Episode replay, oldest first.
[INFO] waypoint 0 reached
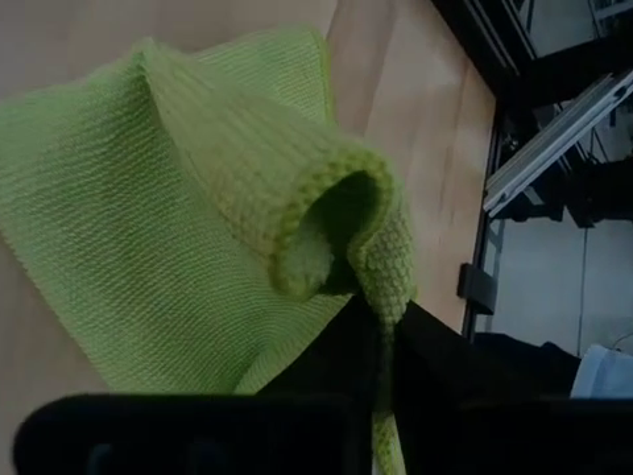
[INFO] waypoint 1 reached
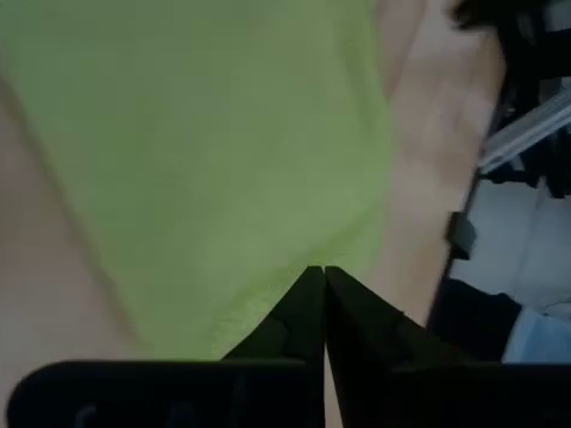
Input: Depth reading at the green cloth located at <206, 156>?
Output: approximately 15.6 cm
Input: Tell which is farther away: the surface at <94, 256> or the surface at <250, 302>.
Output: the surface at <250, 302>
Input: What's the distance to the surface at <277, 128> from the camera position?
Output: approximately 18.1 cm
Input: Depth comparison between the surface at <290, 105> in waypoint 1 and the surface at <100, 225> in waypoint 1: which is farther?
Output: the surface at <290, 105> in waypoint 1
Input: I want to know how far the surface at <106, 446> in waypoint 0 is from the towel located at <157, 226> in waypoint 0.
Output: approximately 12.9 cm
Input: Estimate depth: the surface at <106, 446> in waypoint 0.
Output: approximately 3.7 cm
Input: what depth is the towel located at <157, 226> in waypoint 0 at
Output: approximately 15.8 cm
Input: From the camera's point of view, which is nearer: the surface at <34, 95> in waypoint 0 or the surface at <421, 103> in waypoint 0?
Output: the surface at <34, 95> in waypoint 0
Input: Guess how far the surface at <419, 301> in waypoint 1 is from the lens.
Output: approximately 31.8 cm
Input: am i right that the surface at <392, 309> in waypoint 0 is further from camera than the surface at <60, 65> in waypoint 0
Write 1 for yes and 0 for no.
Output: 0
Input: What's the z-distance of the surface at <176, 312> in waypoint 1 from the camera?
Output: approximately 15.8 cm
